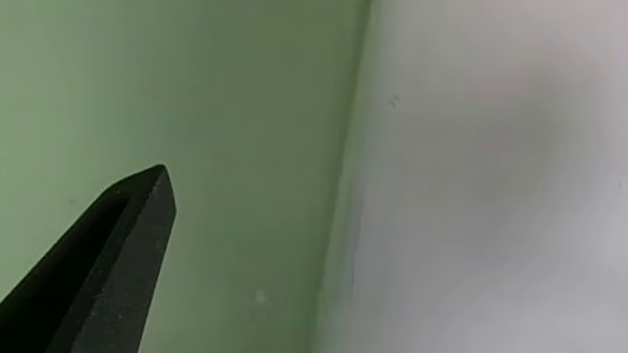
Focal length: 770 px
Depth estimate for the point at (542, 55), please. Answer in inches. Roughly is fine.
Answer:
around 9 in
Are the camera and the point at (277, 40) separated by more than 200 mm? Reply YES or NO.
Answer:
YES
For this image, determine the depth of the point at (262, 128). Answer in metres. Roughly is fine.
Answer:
around 0.24 m
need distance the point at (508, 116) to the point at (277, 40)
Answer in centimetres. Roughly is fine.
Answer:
around 7 cm
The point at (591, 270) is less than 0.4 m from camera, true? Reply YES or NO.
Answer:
YES
